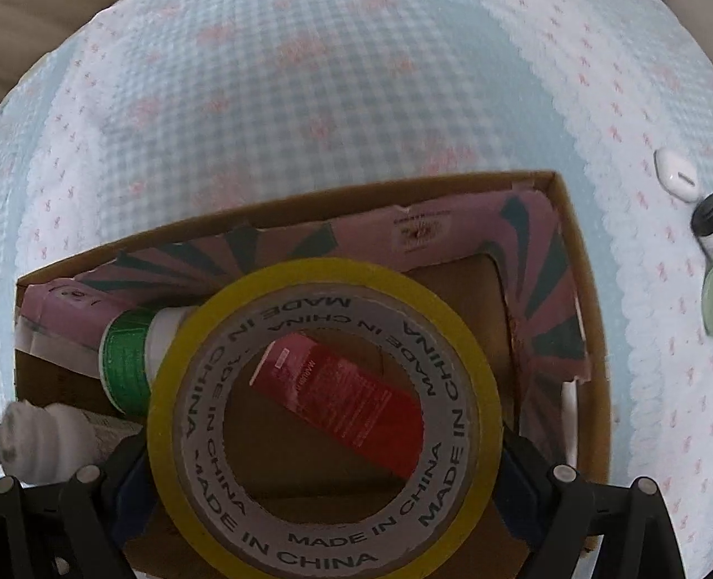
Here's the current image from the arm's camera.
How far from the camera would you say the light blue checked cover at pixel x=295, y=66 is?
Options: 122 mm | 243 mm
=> 243 mm
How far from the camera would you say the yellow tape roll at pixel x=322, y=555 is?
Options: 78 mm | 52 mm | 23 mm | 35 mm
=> 78 mm
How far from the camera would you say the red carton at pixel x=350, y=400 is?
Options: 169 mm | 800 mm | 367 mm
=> 169 mm
